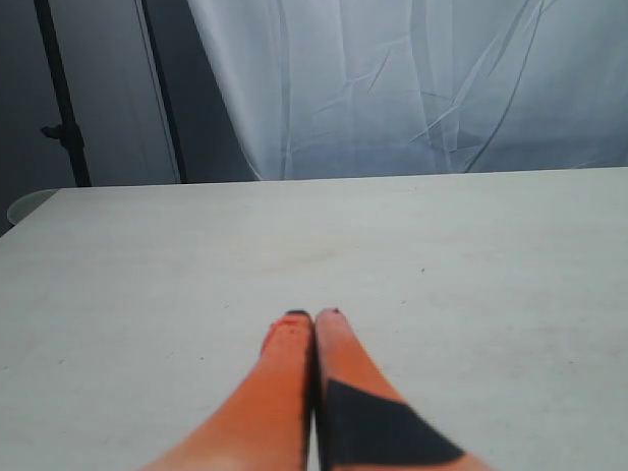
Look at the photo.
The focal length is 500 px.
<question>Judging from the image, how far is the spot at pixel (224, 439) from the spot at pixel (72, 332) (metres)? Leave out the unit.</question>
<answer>0.435</answer>
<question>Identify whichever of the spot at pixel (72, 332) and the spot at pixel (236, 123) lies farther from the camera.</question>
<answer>spot at pixel (236, 123)</answer>
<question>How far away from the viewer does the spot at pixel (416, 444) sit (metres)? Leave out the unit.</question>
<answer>0.069</answer>
